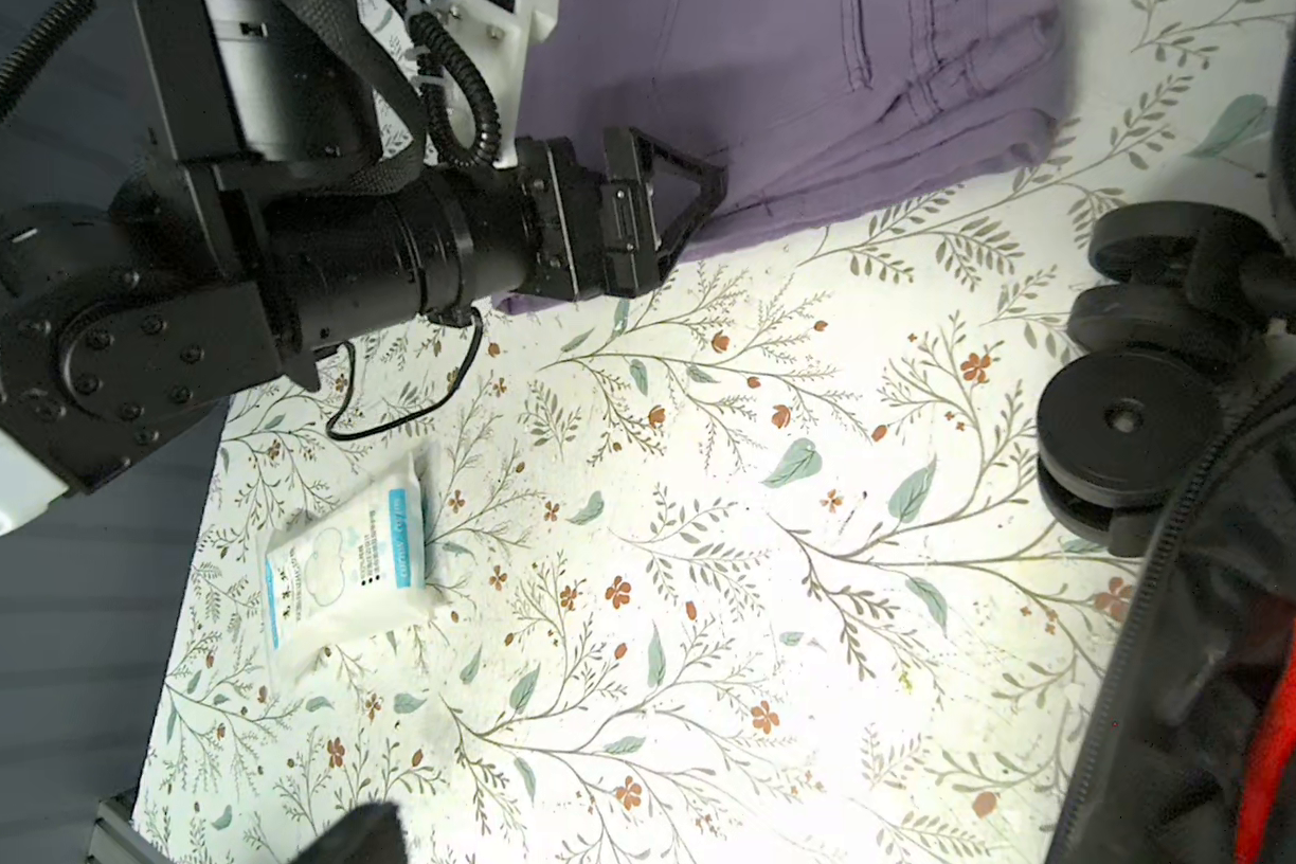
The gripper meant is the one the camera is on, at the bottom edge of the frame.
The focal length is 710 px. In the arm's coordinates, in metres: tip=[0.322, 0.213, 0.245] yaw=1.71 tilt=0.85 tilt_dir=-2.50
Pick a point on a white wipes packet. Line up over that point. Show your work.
White wipes packet: at (349, 568)
Going straight down, the gripper lands at: (1001, 702)
Error right in the image ≈ -0.384 m
Error up in the image ≈ 0.066 m
Image right, in the arm's axes = (cos(yaw), sin(yaw)) = (cos(1.71), sin(1.71)) = (-0.139, 0.990)
Image up, in the arm's axes = (-sin(yaw), cos(yaw)) = (-0.990, -0.139)
Move = error right × image right + error up × image up = -0.384 × (-0.139, 0.990) + 0.066 × (-0.990, -0.139) = (-0.012, -0.389) m
Goal = tip + move = (0.322, 0.213) + (-0.012, -0.389) = (0.310, -0.176) m
Length of the move = √((-0.012)² + (-0.389)²) = 0.389 m
Already lined up (within 0.02 m)? 0.389 ≥ 0.02, so no
